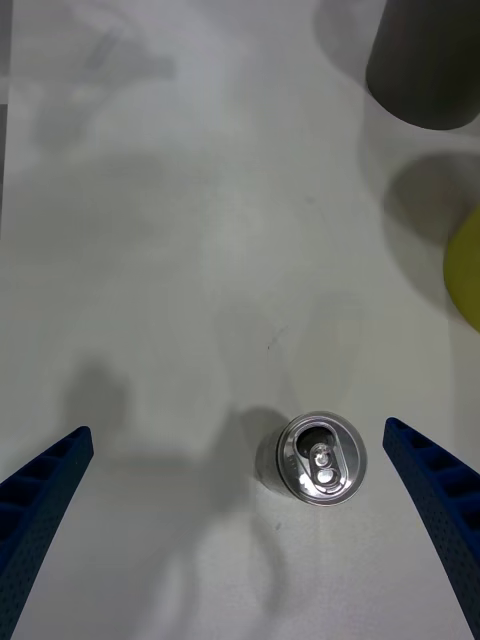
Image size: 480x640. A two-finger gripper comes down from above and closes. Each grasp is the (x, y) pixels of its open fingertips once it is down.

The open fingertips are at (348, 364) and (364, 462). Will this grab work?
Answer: No

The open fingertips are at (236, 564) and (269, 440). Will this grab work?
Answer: No

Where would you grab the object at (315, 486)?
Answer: [[301, 400], [316, 521]]

